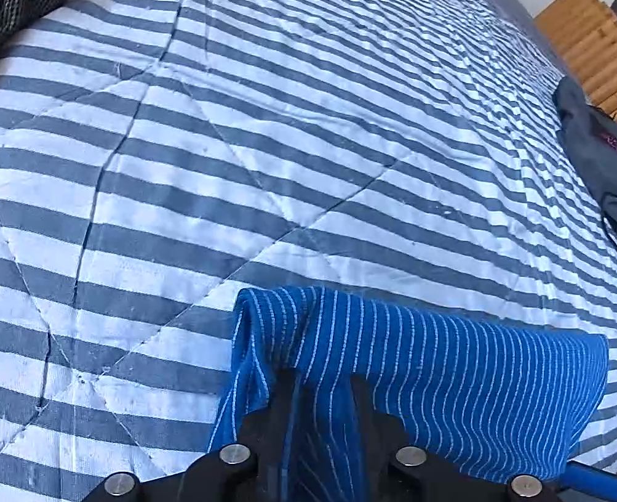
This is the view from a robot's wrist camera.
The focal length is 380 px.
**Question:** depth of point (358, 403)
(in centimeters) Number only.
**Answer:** 9.5

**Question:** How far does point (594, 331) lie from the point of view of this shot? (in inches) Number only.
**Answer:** 10.1

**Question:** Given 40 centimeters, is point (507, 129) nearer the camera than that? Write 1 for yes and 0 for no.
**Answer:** 1

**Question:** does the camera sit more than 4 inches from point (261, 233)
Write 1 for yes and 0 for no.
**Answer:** 1

